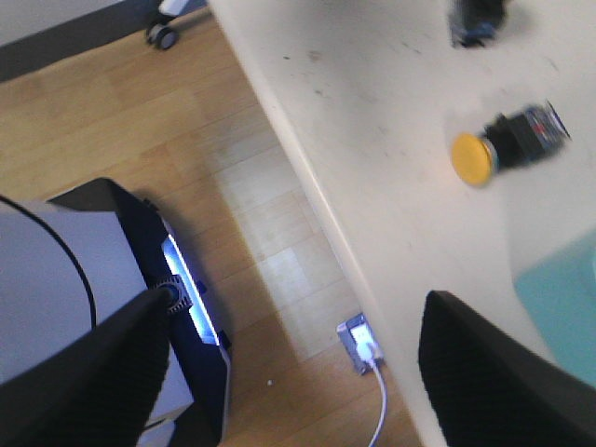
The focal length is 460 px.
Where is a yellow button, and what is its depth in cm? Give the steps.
Pixel: (472, 160)
Edges: (454, 141), (489, 177)
Apparent span = sqrt((489 - 454)^2 + (177 - 141)^2) = 50 px
Physical span: about 3.8 cm
Depth = focal length * physical span / apparent span = 460 * 3.8 / 50 = 35.0 cm
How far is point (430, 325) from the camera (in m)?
0.11
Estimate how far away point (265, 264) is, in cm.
111.6
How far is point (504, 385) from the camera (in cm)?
7.8
